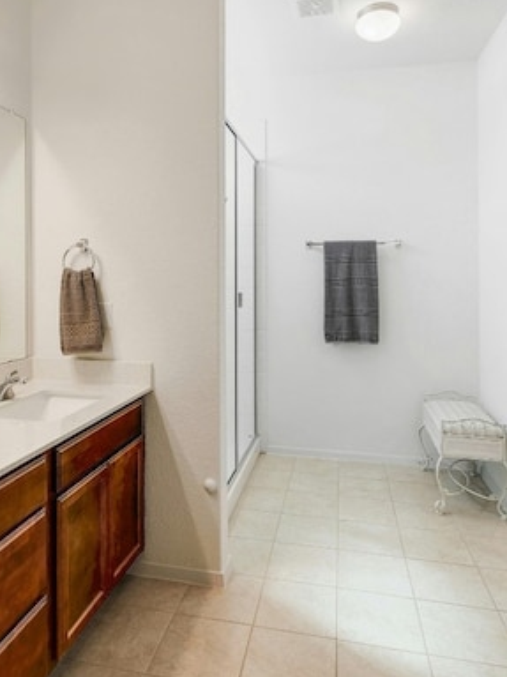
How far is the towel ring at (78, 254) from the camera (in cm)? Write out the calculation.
Opposite edges: (61, 258), (96, 258)
Real size ≈ 15.1 cm
Apparent size = 96 - 61 = 35 px
Focal length ≈ 490 px
Depth = focal length · real size / apparent size = 490 · 15.1 / 35 = 211.4 cm
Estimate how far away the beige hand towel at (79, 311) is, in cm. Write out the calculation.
Opposite edges: (83, 269), (82, 354)
Real size ≈ 35.5 cm
Apparent size = √((83 - 82)² + (354 - 269)²) = 85 px
Depth = focal length · real size / apparent size = 490 · 35.5 / 85 = 204.6 cm
